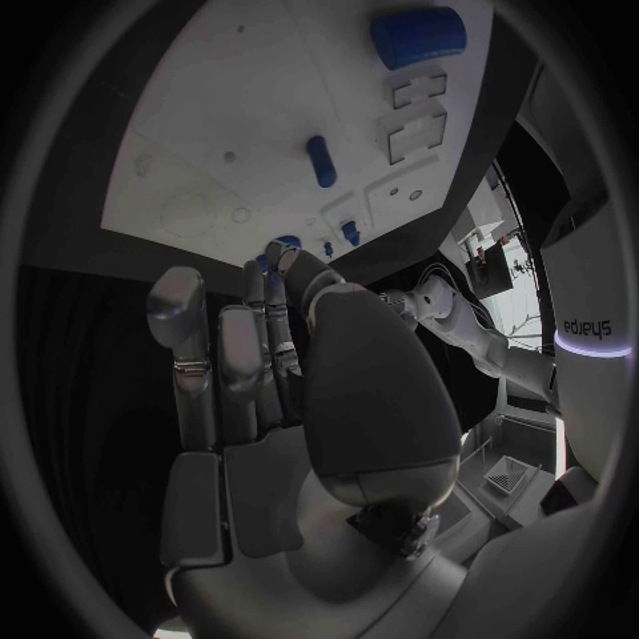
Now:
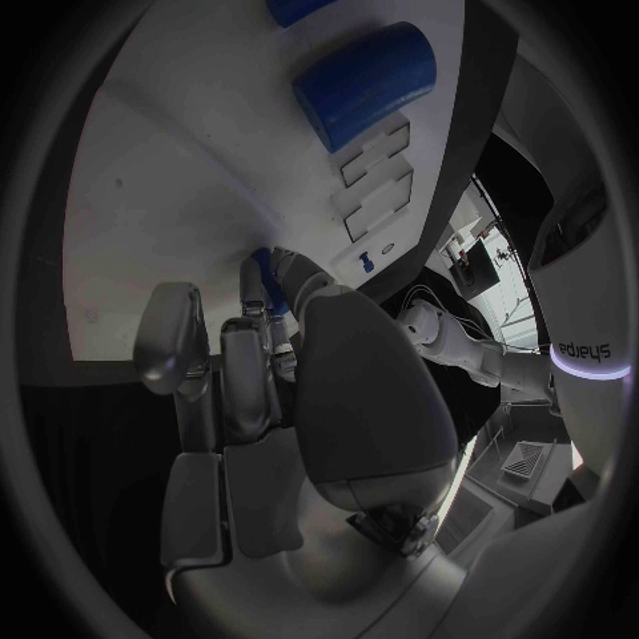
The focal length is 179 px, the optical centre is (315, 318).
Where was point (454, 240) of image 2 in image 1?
[474, 235]
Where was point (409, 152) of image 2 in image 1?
[444, 99]
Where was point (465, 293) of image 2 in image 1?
[477, 292]
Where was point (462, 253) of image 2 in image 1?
[480, 251]
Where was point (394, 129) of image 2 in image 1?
[435, 76]
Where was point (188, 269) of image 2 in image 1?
[257, 132]
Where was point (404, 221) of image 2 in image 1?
[433, 172]
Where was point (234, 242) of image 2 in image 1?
[301, 122]
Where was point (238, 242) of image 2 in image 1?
[304, 124]
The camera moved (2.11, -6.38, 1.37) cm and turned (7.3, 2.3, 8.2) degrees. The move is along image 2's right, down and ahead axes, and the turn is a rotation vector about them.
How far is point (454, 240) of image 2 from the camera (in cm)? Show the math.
Same point in image 1: (474, 235)
Lens distortion: too large to triangulate
Depth ≈ 127.5 cm
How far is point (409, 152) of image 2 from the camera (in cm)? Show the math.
Same point in image 1: (444, 99)
Lens distortion: too large to triangulate
Depth ≈ 11.4 cm
